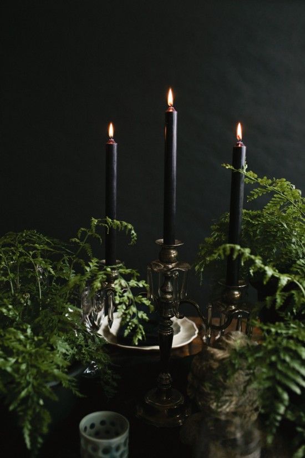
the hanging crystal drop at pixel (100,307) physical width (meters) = 0.016
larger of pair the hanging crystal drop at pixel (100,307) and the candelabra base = candelabra base
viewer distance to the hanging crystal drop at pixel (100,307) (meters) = 1.184
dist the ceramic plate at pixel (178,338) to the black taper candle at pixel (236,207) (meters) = 0.414
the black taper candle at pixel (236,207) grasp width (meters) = 0.019
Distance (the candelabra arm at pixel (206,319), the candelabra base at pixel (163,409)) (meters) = 0.167
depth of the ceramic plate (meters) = 1.387
